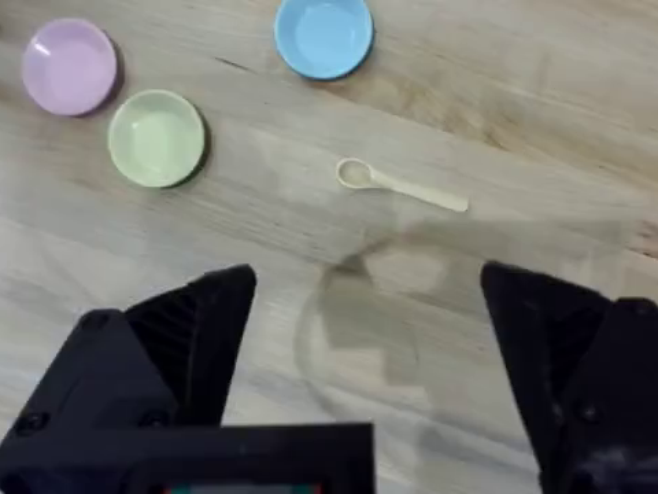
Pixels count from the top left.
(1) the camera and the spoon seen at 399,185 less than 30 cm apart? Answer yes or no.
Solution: No.
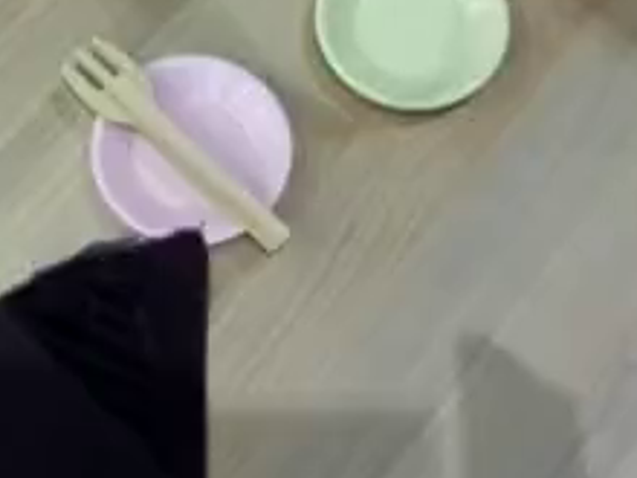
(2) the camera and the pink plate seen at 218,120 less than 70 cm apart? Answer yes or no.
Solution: Yes.
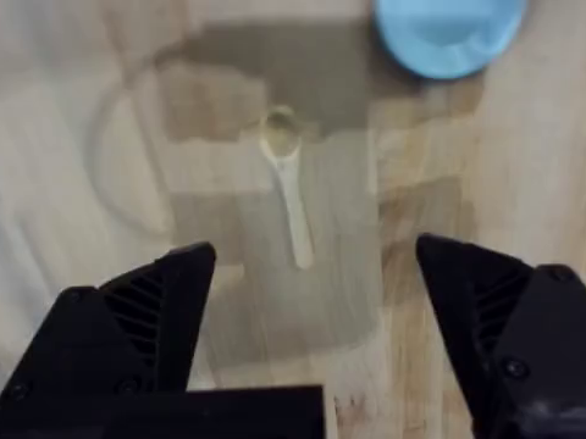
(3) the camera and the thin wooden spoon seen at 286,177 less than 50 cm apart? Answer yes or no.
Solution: Yes.
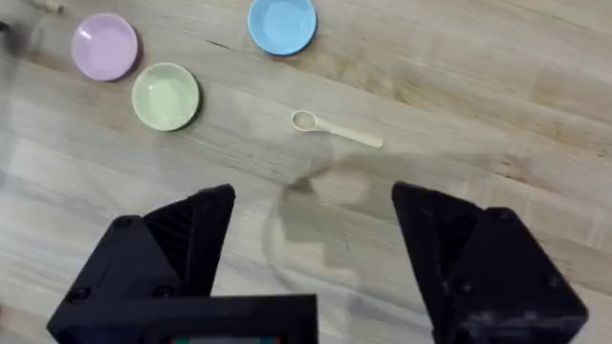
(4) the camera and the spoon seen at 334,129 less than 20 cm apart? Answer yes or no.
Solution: No.
